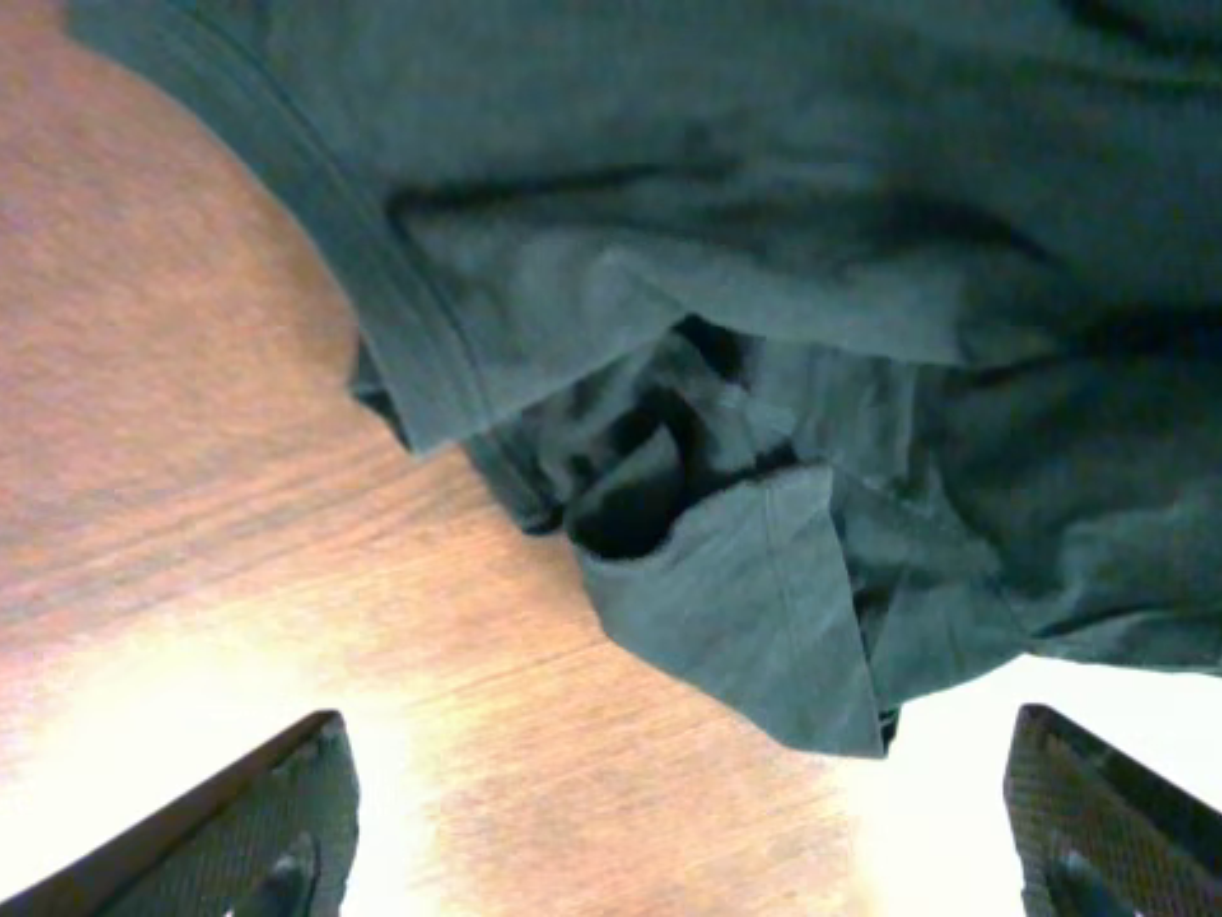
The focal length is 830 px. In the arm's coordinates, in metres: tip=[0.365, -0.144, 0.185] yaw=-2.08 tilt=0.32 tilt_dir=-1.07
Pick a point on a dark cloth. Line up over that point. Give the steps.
Dark cloth: pixel (930, 309)
Spot straight below the gripper: (588, 458)
Error right in the image ≈ 0.118 m
Error up in the image ≈ 0.049 m
Image right, in the arm's axes = (cos(yaw), sin(yaw)) = (cos(-2.08), sin(-2.08)) = (-0.487, -0.873)
Image up, in the arm's axes = (-sin(yaw), cos(yaw)) = (0.873, -0.487)
Move = error right × image right + error up × image up = 0.118 × (-0.487, -0.873) + 0.049 × (0.873, -0.487) = (-0.015, -0.127) m
Goal = tip + move = (0.365, -0.144) + (-0.015, -0.127) = (0.350, -0.271) m
Distance to move = √((-0.015)² + (-0.127)²) = 0.128 m
Lined up before moving (within 0.02 m)? 0.128 ≥ 0.02, so no
